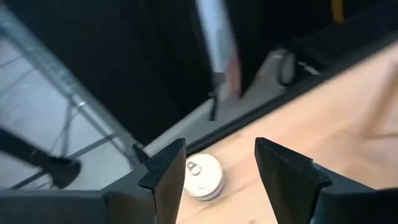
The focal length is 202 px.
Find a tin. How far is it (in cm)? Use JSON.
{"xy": [202, 176], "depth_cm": 39.2}
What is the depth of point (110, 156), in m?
1.72
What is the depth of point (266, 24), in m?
1.52
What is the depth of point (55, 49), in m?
0.94
